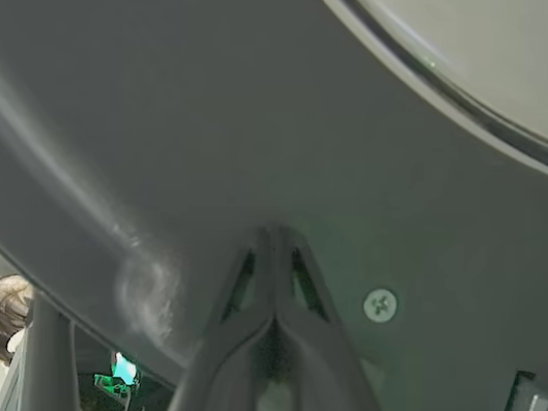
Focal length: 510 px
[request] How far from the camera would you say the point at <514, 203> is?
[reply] 125 millimeters
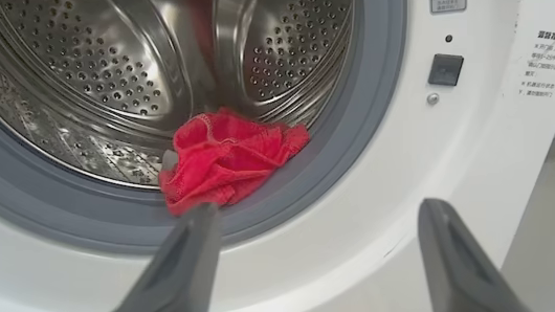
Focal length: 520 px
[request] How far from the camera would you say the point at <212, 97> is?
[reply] 709 millimeters
